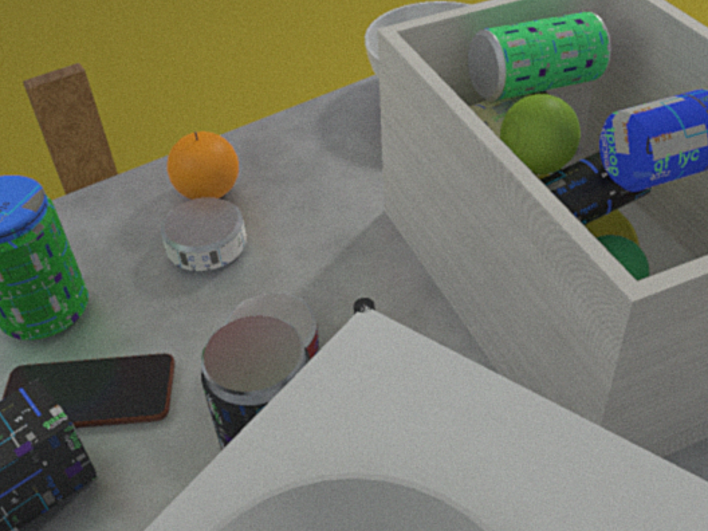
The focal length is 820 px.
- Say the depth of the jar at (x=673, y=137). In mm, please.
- approximately 628 millimetres
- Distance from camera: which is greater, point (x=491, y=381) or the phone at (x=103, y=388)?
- the phone at (x=103, y=388)
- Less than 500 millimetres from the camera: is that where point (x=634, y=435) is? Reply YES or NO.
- NO
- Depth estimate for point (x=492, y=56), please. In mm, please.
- approximately 737 millimetres
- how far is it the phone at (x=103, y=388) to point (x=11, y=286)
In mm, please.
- approximately 123 millimetres
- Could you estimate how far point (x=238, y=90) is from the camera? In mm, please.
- approximately 2532 millimetres
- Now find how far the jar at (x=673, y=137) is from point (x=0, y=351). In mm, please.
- approximately 630 millimetres
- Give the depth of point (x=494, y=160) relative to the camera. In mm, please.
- approximately 609 millimetres
